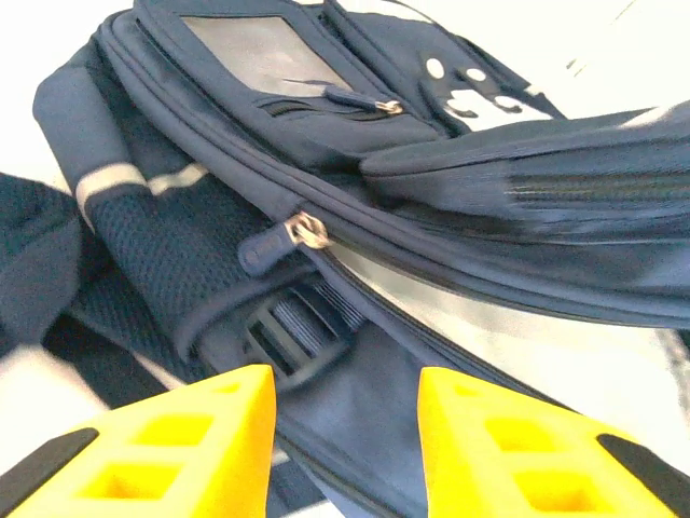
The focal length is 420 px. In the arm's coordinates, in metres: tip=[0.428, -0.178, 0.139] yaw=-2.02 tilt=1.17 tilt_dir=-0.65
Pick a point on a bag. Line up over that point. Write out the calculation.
Bag: pixel (240, 142)
Where the gripper would land: (227, 465)
Offset right in the image ≈ -0.032 m (measured parallel to the ground, though from here the point appears right of the landing spot)
Offset up in the image ≈ 0.109 m
Image right, in the arm's axes = (cos(yaw), sin(yaw)) = (cos(-2.02), sin(-2.02)) = (-0.434, -0.901)
Image up, in the arm's axes = (-sin(yaw), cos(yaw)) = (0.901, -0.434)
Move = offset right · image right + offset up · image up = -0.032 · (-0.434, -0.901) + 0.109 · (0.901, -0.434) = (0.112, -0.018) m
Target = tip + move = (0.428, -0.178) + (0.112, -0.018) = (0.540, -0.196) m
Distance to move = √(0.112² + (-0.018)²) = 0.113 m
Lined up to begin with (within 0.02 m)? 0.113 ≥ 0.02, so no
